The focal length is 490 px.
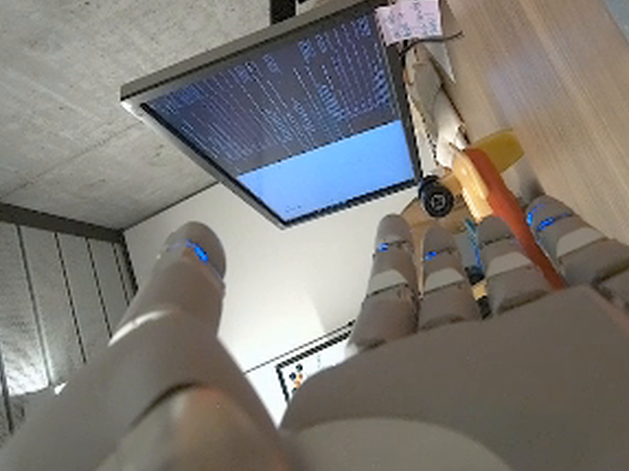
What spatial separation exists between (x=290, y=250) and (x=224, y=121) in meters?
1.767

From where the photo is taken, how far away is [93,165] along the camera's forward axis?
78.63 inches

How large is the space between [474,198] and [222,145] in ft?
1.351

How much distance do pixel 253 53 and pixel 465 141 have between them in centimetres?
48.1

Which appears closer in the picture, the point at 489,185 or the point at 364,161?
the point at 489,185

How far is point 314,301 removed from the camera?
241.0cm

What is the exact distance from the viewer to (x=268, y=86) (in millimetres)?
680

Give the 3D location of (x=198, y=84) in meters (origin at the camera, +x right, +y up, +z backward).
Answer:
(-0.155, 0.187, -0.644)

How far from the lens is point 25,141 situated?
1.722 m

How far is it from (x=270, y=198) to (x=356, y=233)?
4.678 ft

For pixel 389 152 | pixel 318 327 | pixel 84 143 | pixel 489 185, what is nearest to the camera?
pixel 489 185

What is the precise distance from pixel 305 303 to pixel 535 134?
2034 mm

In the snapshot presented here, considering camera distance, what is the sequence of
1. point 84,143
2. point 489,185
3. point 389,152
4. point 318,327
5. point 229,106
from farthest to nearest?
point 318,327 → point 84,143 → point 389,152 → point 229,106 → point 489,185

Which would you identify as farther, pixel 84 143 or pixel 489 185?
pixel 84 143

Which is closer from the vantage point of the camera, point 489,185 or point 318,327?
point 489,185

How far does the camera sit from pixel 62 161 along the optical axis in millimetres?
1898

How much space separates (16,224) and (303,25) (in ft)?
6.314

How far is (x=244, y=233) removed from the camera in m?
2.570

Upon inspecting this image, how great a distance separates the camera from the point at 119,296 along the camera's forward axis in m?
2.486

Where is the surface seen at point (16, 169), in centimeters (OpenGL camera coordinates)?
(-111.3, 23.1, -184.2)

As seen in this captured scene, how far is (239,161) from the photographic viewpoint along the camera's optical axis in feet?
2.797

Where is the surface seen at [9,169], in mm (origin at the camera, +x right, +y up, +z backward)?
(-1129, 229, -1829)

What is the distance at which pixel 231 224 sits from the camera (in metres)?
2.597
